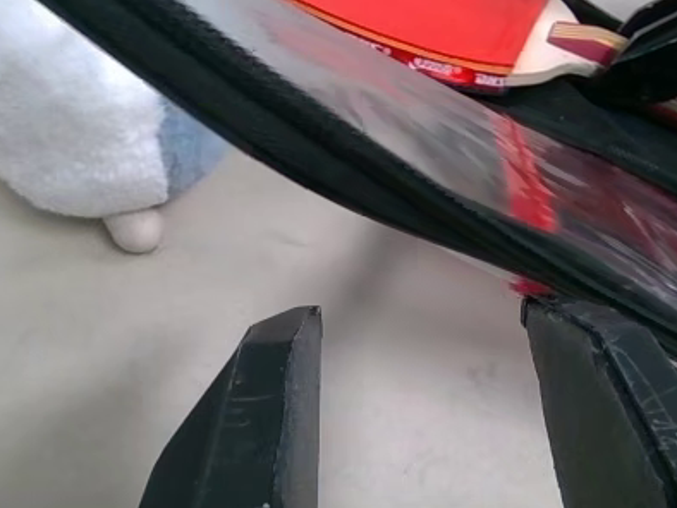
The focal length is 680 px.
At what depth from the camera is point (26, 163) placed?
0.161 metres

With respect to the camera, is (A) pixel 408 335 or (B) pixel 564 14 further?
(B) pixel 564 14

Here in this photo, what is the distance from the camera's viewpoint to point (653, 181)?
0.726ft

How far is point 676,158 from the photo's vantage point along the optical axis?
249 millimetres

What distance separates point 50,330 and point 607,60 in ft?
0.700

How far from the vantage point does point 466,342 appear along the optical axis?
18.4cm

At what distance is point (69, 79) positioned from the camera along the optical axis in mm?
150

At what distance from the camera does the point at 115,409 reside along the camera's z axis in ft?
0.501

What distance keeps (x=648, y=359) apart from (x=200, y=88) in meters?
0.064

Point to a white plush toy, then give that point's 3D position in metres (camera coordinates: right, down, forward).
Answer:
[45, 114], at (-0.066, -0.032, 0.154)

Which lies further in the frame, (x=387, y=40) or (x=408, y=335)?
(x=387, y=40)

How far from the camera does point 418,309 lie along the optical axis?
0.617 ft

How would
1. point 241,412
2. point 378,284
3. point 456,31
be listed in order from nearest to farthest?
1. point 241,412
2. point 378,284
3. point 456,31

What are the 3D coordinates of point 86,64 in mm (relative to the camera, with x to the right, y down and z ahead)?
(-54, -41, 148)

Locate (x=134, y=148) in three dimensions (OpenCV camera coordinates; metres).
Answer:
(-0.048, -0.025, 0.161)

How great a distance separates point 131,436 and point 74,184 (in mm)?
62

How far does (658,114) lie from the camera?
0.844 ft
